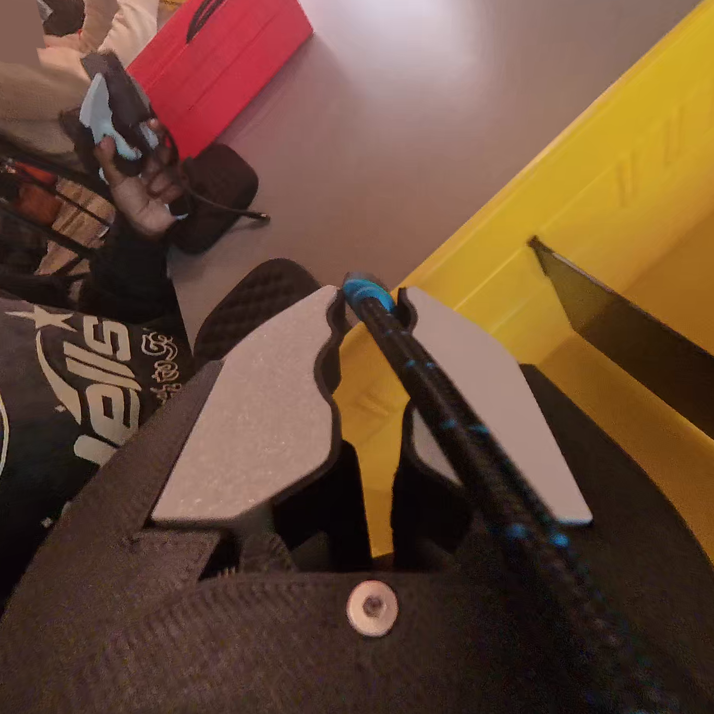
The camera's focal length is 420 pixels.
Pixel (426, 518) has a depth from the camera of 3 in.
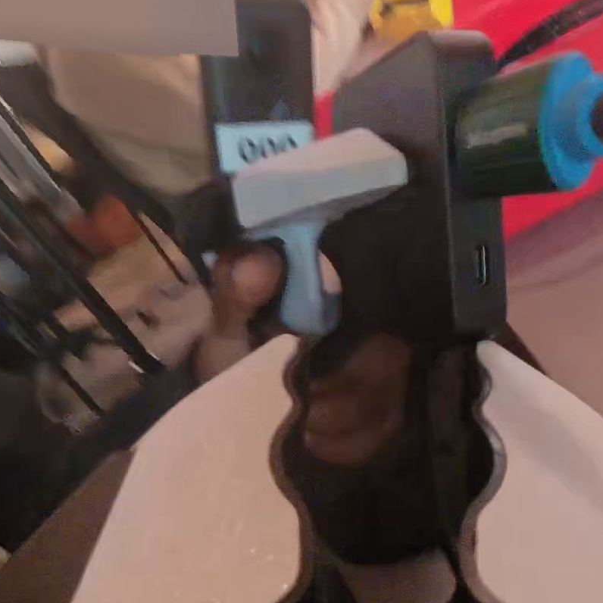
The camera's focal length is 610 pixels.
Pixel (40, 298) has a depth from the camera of 94 in.
